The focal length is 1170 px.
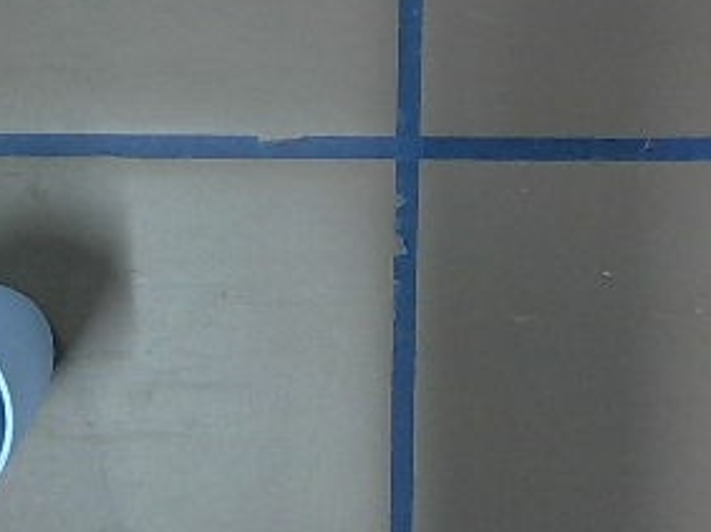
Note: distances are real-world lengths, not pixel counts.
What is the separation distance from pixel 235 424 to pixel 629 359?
0.174 meters

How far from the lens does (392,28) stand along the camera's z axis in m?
0.486

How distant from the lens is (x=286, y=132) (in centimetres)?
49.4

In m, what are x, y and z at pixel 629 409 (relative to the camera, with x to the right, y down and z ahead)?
(0.119, 0.062, 0.517)

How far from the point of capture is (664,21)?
48.6 centimetres

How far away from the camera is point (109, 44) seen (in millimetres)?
487

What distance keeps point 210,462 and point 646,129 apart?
0.238 metres

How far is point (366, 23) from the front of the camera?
486 millimetres

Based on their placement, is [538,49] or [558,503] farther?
[558,503]

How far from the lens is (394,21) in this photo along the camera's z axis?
0.486m

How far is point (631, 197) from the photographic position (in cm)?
50.0

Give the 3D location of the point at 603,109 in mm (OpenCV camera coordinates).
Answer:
(104, -66, 493)

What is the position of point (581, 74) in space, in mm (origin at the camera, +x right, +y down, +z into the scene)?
(95, -81, 490)

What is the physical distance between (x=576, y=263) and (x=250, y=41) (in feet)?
0.551

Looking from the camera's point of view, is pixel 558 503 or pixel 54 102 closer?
pixel 54 102

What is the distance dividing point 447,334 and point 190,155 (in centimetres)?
13.5

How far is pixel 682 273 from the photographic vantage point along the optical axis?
1.661 ft

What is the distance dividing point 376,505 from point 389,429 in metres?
0.035

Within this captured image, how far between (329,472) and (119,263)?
0.130 metres

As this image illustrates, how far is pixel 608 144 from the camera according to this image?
49.6 centimetres
